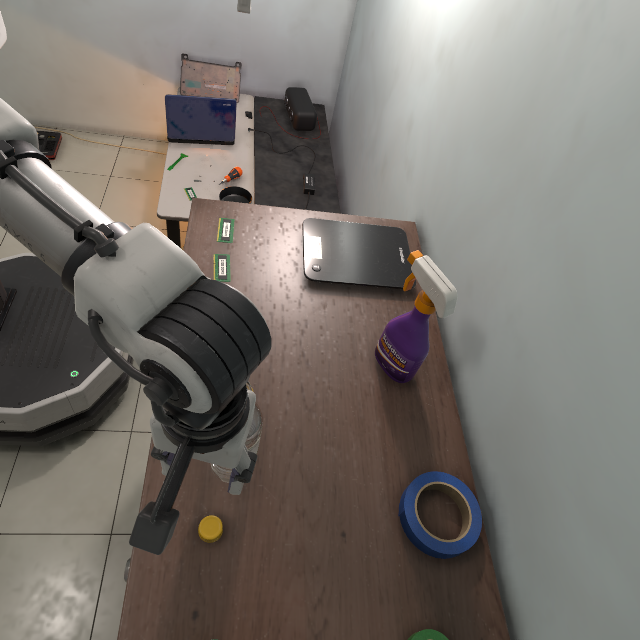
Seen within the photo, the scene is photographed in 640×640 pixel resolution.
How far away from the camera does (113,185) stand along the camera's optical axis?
2.191 meters

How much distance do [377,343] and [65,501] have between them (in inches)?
41.90

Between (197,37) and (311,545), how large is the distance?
82.20 inches

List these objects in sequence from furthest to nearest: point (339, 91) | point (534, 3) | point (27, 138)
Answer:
point (339, 91)
point (534, 3)
point (27, 138)

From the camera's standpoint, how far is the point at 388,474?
2.439ft

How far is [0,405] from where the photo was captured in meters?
1.273

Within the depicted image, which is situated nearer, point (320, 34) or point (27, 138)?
point (27, 138)

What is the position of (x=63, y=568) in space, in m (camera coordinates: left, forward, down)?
(0.664, 1.303, 0.644)

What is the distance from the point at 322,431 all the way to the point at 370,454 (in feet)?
0.262

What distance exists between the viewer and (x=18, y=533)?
1.333m

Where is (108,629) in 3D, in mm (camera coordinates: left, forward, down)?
(522, 1242, 764)

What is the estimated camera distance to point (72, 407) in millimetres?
1370

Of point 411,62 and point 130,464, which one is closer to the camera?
point 411,62

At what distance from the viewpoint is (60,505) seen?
4.563 ft

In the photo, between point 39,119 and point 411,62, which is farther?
point 39,119

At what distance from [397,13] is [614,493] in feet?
4.460

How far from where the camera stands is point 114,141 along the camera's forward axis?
7.779ft

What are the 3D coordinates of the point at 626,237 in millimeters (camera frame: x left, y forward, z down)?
(-306, 502, -82)

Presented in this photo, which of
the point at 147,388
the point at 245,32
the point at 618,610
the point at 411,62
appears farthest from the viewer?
the point at 245,32

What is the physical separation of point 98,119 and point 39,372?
1.492 m

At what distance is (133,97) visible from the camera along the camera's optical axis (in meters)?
2.264

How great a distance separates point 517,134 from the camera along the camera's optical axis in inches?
28.39

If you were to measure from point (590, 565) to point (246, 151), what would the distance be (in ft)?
6.060
